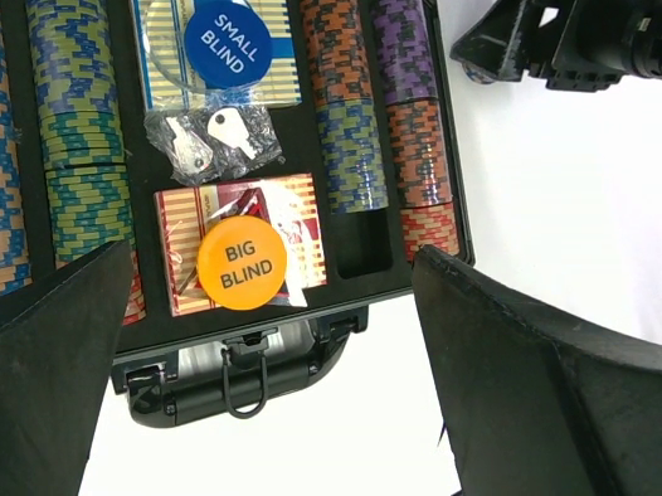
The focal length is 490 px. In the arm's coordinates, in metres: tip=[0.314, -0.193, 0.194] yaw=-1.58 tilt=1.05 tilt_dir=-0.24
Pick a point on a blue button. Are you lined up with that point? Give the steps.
Blue button: at (227, 39)
Where the gripper would land, going straight down: (187, 259)
Offset right in the picture ≈ 0.014 m
Offset up in the picture ≈ 0.115 m
Picture right, in the arm's axes = (cos(yaw), sin(yaw)) = (cos(-1.58), sin(-1.58)) = (-0.009, -1.000)
Picture up, in the arm's axes = (-sin(yaw), cos(yaw)) = (1.000, -0.009)
Move = offset right × picture right + offset up × picture up = 0.014 × (-0.009, -1.000) + 0.115 × (1.000, -0.009) = (0.115, -0.015) m
New position = tip + move = (0.314, -0.193) + (0.115, -0.015) = (0.429, -0.208) m
Length of the move = √(0.115² + (-0.015)²) = 0.116 m
Lined up (within 0.02 m)? 0.116 ≥ 0.02, so no
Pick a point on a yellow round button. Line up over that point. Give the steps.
Yellow round button: at (243, 253)
Where the gripper would land, going straight down: (187, 259)
Offset right in the picture ≈ 0.026 m
Offset up in the picture ≈ 0.002 m
Picture right, in the arm's axes = (cos(yaw), sin(yaw)) = (cos(-1.58), sin(-1.58)) = (-0.009, -1.000)
Picture up, in the arm's axes = (-sin(yaw), cos(yaw)) = (1.000, -0.009)
Move = offset right × picture right + offset up × picture up = 0.026 × (-0.009, -1.000) + 0.002 × (1.000, -0.009) = (0.002, -0.026) m
New position = tip + move = (0.314, -0.193) + (0.002, -0.026) = (0.316, -0.219) m
Length of the move = √(0.002² + (-0.026)²) = 0.026 m
Lined up to begin with (within 0.02 m)? 0.026 ≥ 0.02, so no
